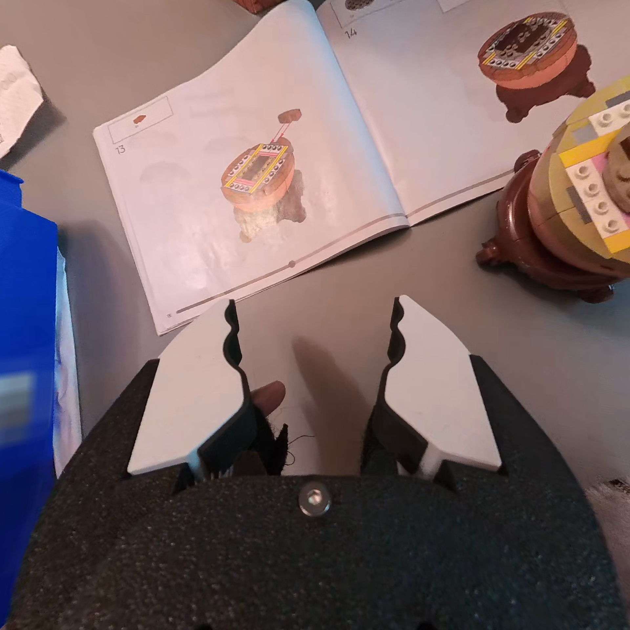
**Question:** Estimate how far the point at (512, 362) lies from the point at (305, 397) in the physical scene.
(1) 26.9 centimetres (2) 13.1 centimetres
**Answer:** (2) 13.1 centimetres

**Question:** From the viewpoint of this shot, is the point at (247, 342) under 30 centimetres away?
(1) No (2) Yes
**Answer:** (2) Yes

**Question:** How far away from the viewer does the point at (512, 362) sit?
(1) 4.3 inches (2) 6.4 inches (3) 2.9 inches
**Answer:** (2) 6.4 inches

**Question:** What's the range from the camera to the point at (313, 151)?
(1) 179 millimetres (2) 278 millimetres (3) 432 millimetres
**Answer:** (1) 179 millimetres

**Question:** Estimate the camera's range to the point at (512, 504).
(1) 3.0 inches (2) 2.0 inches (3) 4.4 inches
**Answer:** (2) 2.0 inches

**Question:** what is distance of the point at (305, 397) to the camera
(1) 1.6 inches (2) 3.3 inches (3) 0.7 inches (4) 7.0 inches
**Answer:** (4) 7.0 inches

